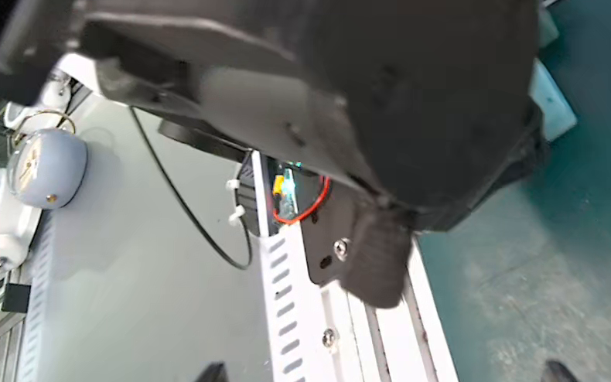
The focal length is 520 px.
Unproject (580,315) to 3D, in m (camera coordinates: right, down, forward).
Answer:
(0.129, 0.053, 0.238)

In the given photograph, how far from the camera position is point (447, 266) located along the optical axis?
293 mm

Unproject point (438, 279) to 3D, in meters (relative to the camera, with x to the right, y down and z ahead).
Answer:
(0.077, 0.044, 0.296)

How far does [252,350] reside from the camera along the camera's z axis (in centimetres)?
38.6

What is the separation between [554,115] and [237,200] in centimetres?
26.4

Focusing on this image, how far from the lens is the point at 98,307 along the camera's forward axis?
1.814 feet

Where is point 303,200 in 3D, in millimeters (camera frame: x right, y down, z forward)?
(1, 3, 375)

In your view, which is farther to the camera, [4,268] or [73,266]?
[4,268]

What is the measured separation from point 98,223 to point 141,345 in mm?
172

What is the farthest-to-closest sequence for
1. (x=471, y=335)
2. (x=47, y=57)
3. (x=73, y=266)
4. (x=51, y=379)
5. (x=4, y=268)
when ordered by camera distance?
(x=4, y=268) → (x=73, y=266) → (x=51, y=379) → (x=471, y=335) → (x=47, y=57)

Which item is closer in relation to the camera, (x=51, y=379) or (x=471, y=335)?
(x=471, y=335)

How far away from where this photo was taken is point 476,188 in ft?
0.295

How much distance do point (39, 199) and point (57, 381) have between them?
19.4cm

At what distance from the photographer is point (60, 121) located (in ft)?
2.495

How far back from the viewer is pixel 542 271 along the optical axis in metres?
0.255

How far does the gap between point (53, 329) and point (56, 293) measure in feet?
0.127

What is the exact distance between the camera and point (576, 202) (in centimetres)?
24.9

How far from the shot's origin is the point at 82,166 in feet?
2.191

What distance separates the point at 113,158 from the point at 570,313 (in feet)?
1.718

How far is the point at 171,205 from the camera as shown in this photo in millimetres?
513

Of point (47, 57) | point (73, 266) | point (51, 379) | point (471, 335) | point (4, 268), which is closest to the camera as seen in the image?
point (47, 57)

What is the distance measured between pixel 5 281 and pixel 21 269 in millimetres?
23

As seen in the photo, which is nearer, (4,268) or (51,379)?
(51,379)
